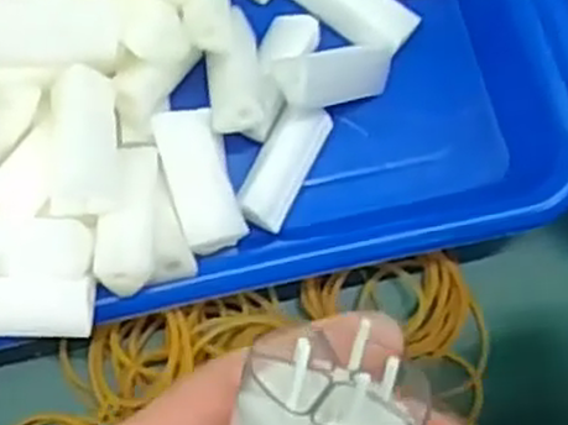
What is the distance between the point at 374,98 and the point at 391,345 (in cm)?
14.2

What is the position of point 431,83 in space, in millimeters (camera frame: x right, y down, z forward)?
(53, -47, 330)

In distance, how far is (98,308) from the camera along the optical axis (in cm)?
27.0

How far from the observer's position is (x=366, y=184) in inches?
12.57

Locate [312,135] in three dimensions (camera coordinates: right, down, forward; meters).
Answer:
(0.010, -0.027, 0.312)

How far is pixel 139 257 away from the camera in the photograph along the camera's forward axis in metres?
0.259

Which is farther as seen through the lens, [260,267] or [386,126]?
[386,126]

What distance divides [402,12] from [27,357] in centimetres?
17.7

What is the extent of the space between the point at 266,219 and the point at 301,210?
0.62 inches

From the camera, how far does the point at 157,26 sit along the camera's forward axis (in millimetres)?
276

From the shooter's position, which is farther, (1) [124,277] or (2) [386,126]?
(2) [386,126]

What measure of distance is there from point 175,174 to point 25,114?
0.050 meters

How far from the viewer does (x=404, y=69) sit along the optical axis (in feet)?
1.087

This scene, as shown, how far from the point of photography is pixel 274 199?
304 millimetres

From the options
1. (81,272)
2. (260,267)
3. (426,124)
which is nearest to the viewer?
(81,272)

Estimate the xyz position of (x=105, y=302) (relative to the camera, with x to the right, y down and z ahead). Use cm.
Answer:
(-5.4, 2.7, 27.1)

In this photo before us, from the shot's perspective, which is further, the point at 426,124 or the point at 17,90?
the point at 426,124

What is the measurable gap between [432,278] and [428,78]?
73 millimetres

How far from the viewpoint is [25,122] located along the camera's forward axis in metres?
0.267

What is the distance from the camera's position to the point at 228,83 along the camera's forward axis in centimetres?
29.6

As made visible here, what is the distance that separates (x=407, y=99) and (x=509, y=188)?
0.049 meters

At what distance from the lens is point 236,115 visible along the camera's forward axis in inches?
11.51

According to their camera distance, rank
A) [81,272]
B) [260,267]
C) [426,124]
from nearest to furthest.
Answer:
[81,272]
[260,267]
[426,124]
